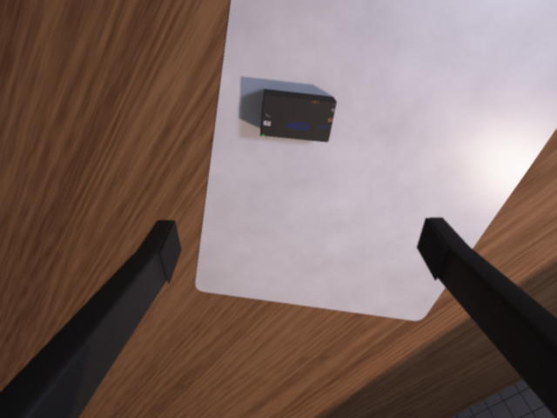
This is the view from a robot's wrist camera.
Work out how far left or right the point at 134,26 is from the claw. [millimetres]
left: 126

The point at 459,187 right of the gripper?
yes

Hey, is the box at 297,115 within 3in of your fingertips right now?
no

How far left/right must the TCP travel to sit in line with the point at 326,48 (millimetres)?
right: 35

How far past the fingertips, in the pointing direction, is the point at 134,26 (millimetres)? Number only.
199

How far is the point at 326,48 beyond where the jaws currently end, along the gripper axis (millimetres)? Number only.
200

